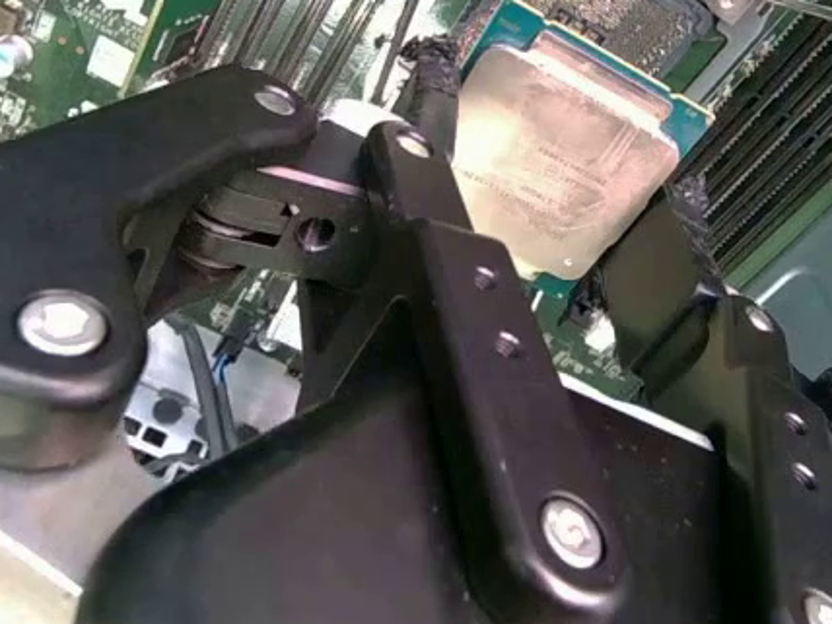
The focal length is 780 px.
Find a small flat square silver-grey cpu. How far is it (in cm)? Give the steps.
Pixel: (564, 152)
Opposite edges: (458, 91), (643, 209)
Size in the image = sqrt((643 - 458)**2 + (209 - 91)**2) = 219 px
Physical size ~ 4.3 cm
Depth = focal length * physical size / size in the image = 780 * 4.3 / 219 = 15.3 cm
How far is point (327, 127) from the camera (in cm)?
11.5
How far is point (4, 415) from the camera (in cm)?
5.6
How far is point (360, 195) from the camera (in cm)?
10.4
